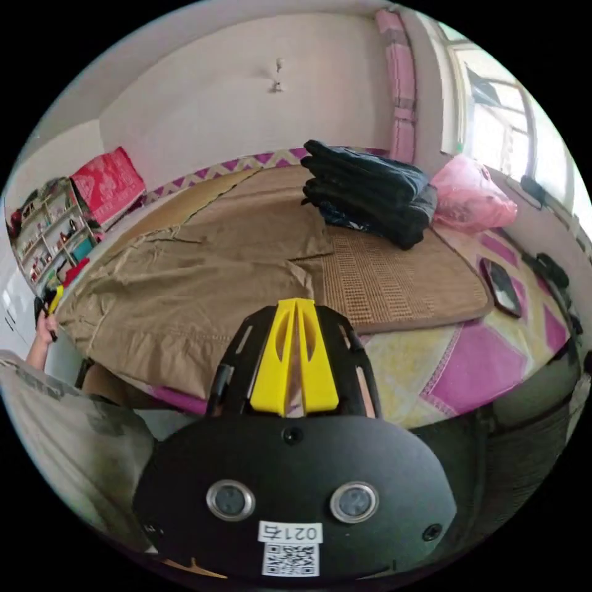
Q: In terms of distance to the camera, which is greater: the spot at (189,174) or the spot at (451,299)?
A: Looks like the spot at (189,174).
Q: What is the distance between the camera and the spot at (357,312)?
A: That's 15.3 inches.
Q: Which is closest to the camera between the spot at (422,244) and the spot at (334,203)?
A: The spot at (422,244), I think.
